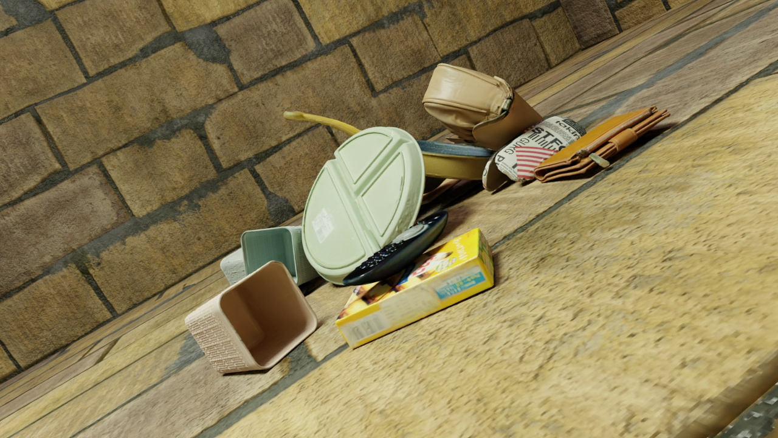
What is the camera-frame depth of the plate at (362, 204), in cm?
75.5
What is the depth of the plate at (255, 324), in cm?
83.3
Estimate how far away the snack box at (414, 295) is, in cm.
50.4
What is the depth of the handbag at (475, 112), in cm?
84.7
